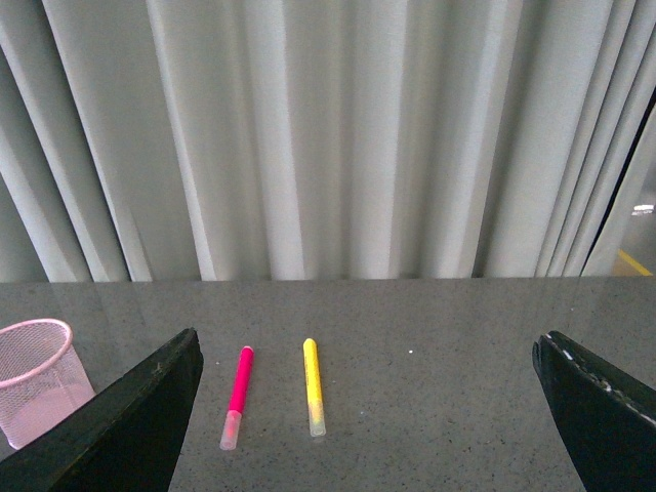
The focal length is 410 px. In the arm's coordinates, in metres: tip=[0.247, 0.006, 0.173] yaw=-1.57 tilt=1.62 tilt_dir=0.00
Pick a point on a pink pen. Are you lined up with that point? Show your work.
Pink pen: pixel (237, 398)
Spot straight below the gripper: below the picture
Offset right in the picture ~ -0.113 m
Offset up in the picture ~ 0.238 m
Picture right, in the arm's axes = (cos(yaw), sin(yaw)) = (cos(-1.57), sin(-1.57)) = (0.001, -1.000)
Picture up, in the arm's axes = (-sin(yaw), cos(yaw)) = (1.000, 0.001)
Move = offset right * picture right + offset up * picture up = -0.113 * (0.001, -1.000) + 0.238 * (1.000, 0.001) = (0.238, 0.113) m
Goal = tip + move = (0.247, 0.006) + (0.238, 0.113) = (0.485, 0.119) m
Distance to move = sqrt(0.238**2 + 0.113**2) = 0.263 m
Lined up (within 0.02 m)? 0.263 >= 0.02, so no
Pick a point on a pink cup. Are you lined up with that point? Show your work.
Pink cup: pixel (35, 379)
Spot straight below the gripper: below the picture
Offset right in the picture ~ -0.270 m
Offset up in the picture ~ 0.185 m
Picture right, in the arm's axes = (cos(yaw), sin(yaw)) = (cos(-1.57), sin(-1.57)) = (0.001, -1.000)
Picture up, in the arm's axes = (-sin(yaw), cos(yaw)) = (1.000, 0.001)
Move = offset right * picture right + offset up * picture up = -0.270 * (0.001, -1.000) + 0.185 * (1.000, 0.001) = (0.185, 0.270) m
Goal = tip + move = (0.247, 0.006) + (0.185, 0.270) = (0.432, 0.276) m
Distance to move = sqrt(0.185**2 + 0.270**2) = 0.327 m
Lined up (within 0.02 m)? 0.327 >= 0.02, so no
